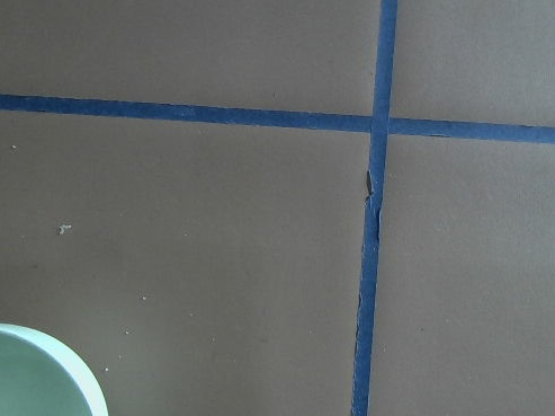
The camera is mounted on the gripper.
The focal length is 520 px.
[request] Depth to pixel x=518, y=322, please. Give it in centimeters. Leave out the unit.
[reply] 31.9
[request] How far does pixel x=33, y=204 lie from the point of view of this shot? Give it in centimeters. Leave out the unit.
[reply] 33.3
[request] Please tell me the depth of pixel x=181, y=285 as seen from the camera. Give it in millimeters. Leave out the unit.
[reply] 329
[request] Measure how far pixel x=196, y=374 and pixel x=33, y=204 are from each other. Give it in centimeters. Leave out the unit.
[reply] 14.9
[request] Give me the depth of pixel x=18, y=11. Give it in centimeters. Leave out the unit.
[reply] 33.0
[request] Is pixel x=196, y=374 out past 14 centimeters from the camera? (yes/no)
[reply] Yes.
